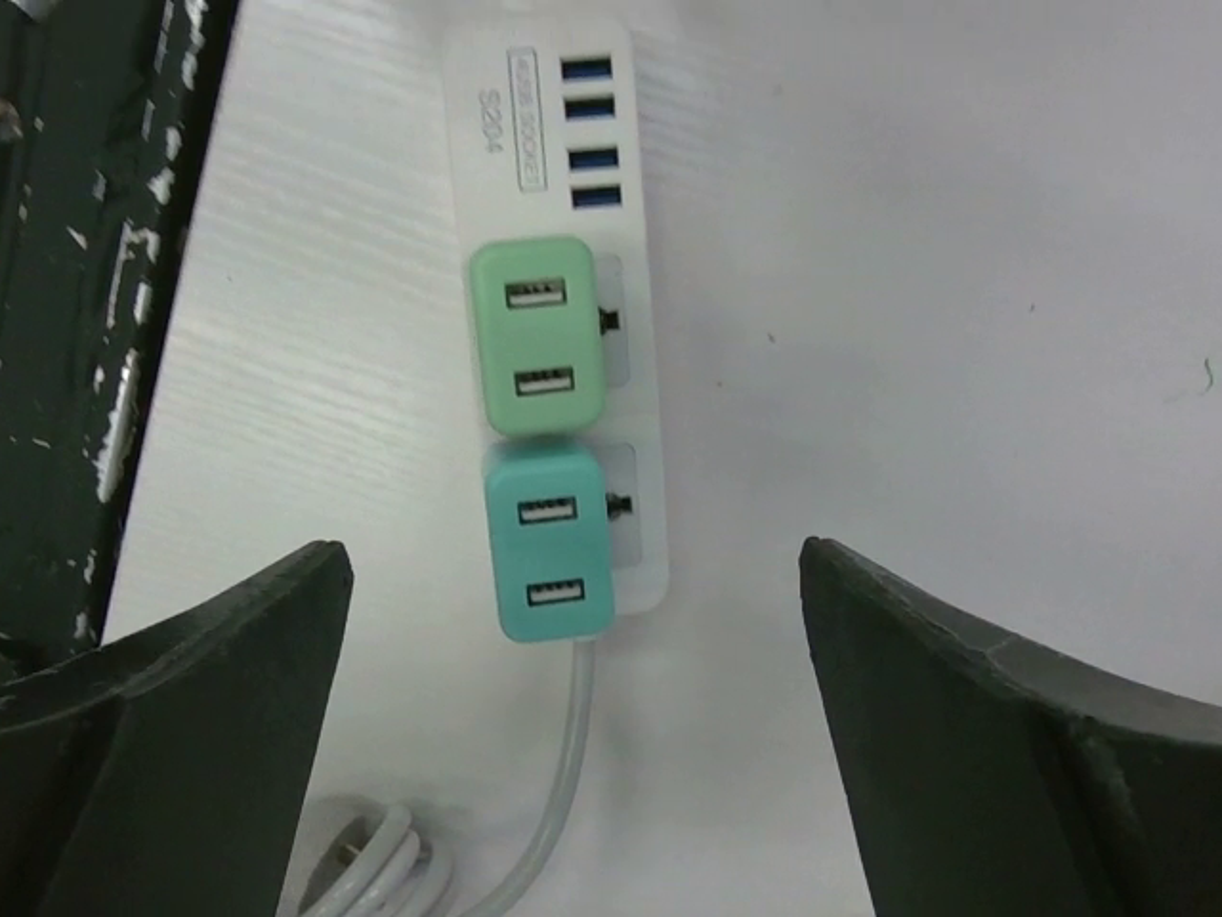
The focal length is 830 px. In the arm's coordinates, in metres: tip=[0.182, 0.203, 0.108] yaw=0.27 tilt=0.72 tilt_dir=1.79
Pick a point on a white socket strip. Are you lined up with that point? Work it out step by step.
White socket strip: pixel (539, 71)
Where the gripper would land, going straight down: (565, 519)
Error right in the image ≈ -0.005 m
Error up in the image ≈ 0.103 m
Image right, in the arm's axes = (cos(yaw), sin(yaw)) = (cos(0.27), sin(0.27)) = (0.964, 0.267)
Image up, in the arm's axes = (-sin(yaw), cos(yaw)) = (-0.267, 0.964)
Move = error right × image right + error up × image up = -0.005 × (0.964, 0.267) + 0.103 × (-0.267, 0.964) = (-0.032, 0.098) m
Goal = tip + move = (0.182, 0.203) + (-0.032, 0.098) = (0.150, 0.301) m
Distance to move = √((-0.032)² + 0.098²) = 0.103 m
Lined up (within 0.02 m)? 0.103 ≥ 0.02, so no
